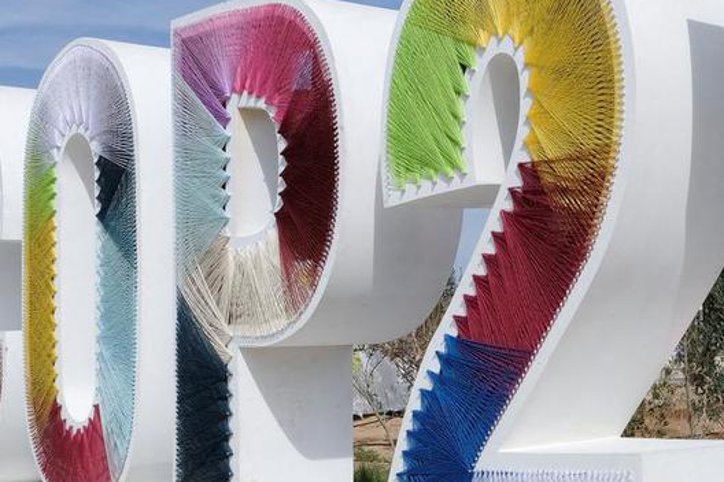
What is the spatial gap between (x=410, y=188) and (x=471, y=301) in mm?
773

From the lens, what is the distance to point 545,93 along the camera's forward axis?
22.0ft

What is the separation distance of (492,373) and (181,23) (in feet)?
12.4

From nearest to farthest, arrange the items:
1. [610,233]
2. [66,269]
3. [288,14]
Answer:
[610,233] → [288,14] → [66,269]

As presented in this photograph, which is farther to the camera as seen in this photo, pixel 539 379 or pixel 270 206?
pixel 270 206

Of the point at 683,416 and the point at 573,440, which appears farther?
the point at 683,416

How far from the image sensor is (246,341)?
8680mm

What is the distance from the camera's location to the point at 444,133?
287 inches

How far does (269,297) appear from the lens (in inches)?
337

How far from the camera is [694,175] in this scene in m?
6.28

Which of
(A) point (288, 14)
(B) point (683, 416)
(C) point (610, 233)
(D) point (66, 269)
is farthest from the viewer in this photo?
(B) point (683, 416)

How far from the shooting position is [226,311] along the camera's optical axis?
8.95 metres

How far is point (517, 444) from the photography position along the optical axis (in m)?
6.69

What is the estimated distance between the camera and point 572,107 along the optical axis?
21.3 feet

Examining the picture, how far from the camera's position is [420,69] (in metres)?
7.45

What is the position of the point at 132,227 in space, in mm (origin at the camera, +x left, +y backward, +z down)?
(1539, -9961, -88)

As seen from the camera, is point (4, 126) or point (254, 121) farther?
point (4, 126)

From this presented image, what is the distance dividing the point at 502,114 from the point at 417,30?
2.19 ft

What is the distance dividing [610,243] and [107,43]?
513cm

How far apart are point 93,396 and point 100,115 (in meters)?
1.99

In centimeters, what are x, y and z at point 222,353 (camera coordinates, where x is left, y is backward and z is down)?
(84, -894, 69)

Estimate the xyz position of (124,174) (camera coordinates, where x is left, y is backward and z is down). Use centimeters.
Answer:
(160, -1003, -45)

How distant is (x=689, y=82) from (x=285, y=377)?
358 centimetres
